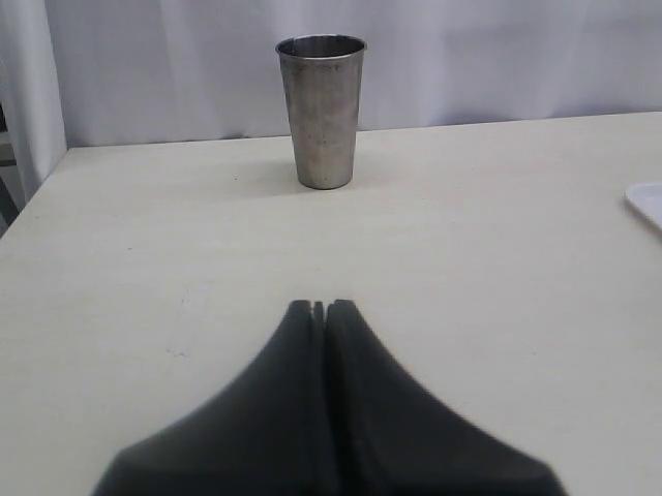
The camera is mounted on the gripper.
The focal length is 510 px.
Can you tell me whether the spot at pixel (238, 225) or the spot at pixel (274, 175) is closer to the camera?
Answer:
The spot at pixel (238, 225)
Distance of the tumbler at (322, 107) from the lens?
Answer:
Roughly 48.9 centimetres
Which of these is closer to the viewer: the spot at pixel (598, 328) or the spot at pixel (58, 74)?
Answer:
The spot at pixel (598, 328)
Measure how far the tumbler at (322, 107) and the spot at pixel (264, 42) are from each other.
Answer:
Roughly 17.6 centimetres
the depth at the spot at pixel (264, 42)?
Answer:
Roughly 61.2 centimetres
What is the distance between the spot at pixel (51, 21) and the spot at pixel (238, 225), measured point to point?
Answer:
Roughly 32.8 centimetres
